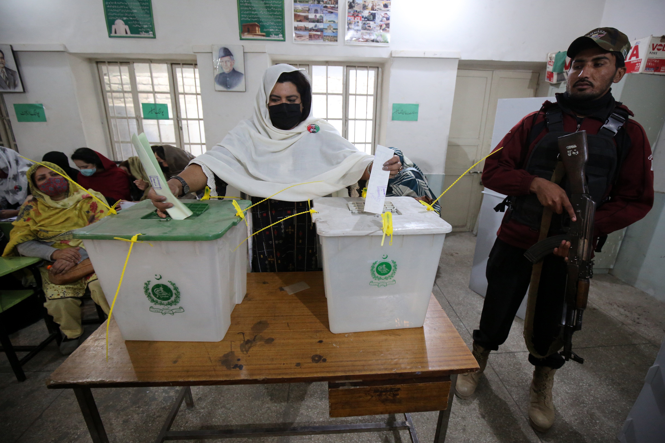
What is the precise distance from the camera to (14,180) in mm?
2494

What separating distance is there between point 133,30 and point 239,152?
276cm

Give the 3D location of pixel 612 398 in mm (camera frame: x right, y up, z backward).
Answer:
(1498, -949, -1548)

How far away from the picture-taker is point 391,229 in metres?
0.72

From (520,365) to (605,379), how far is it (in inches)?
17.5

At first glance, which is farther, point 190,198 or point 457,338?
point 190,198

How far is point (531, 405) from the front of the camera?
4.67 ft

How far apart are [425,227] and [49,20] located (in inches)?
161

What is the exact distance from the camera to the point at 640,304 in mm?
2395

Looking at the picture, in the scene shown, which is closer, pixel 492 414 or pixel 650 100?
pixel 492 414

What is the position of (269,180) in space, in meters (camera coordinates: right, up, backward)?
(-0.25, 0.17, -1.16)

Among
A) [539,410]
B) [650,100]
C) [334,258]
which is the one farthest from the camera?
[650,100]

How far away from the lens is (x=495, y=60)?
3.18 metres

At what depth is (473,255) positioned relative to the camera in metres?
2.76

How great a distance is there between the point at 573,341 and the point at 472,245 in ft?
5.74

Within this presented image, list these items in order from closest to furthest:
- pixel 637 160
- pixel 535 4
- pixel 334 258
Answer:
pixel 334 258, pixel 637 160, pixel 535 4

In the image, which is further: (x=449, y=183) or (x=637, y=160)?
(x=449, y=183)

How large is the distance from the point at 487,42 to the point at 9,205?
15.9ft

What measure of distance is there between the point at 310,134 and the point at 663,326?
114 inches

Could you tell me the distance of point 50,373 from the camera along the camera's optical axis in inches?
71.6

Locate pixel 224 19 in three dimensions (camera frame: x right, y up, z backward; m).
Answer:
(-1.07, 1.99, -2.85)

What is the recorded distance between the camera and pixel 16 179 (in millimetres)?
2504

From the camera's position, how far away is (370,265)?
771mm
